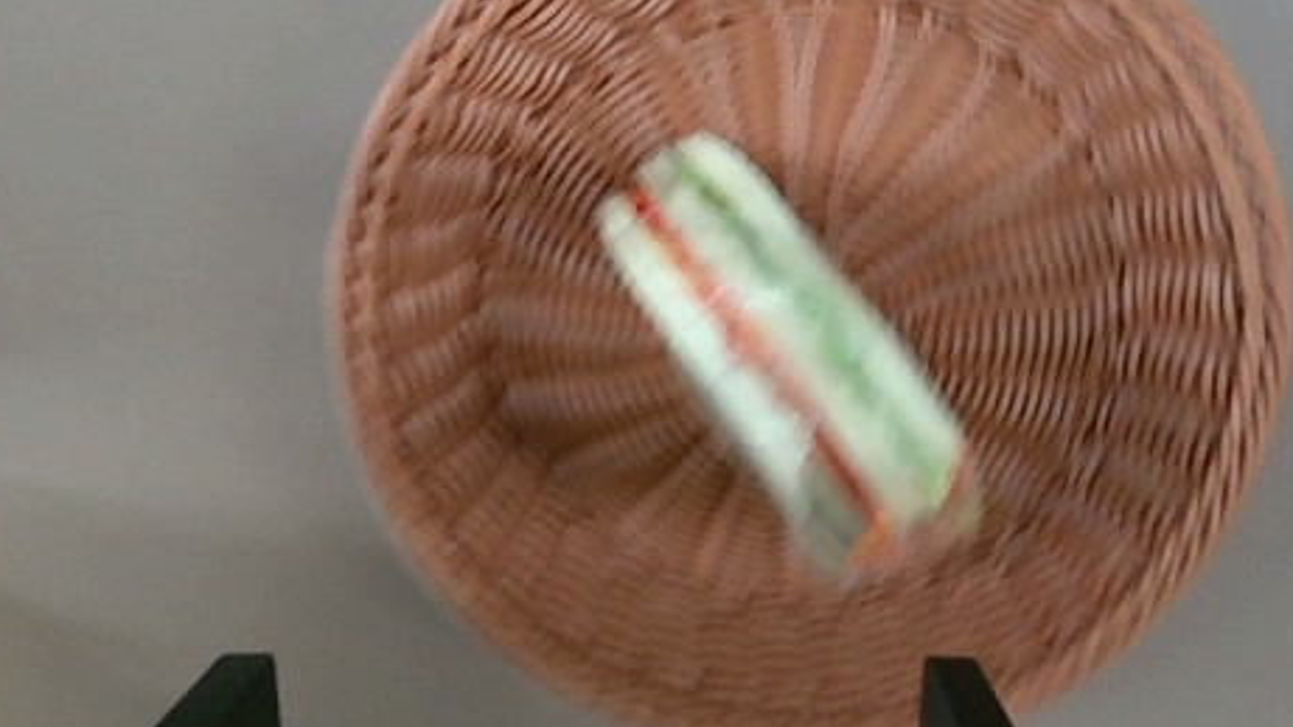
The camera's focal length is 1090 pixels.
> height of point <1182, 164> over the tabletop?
around 4.0 centimetres
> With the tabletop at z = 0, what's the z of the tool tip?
around 23.5 centimetres
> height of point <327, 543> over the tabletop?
around 0.0 centimetres
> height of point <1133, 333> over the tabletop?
around 2.0 centimetres
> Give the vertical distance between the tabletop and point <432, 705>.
around 0.0 centimetres
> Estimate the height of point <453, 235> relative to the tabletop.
around 2.9 centimetres
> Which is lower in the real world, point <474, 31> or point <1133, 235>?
point <1133, 235>
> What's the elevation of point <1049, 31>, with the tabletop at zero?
around 3.0 centimetres
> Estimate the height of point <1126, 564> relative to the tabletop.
around 4.7 centimetres
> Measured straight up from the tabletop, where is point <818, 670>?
around 3.6 centimetres
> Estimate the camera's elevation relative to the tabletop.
around 37.7 centimetres
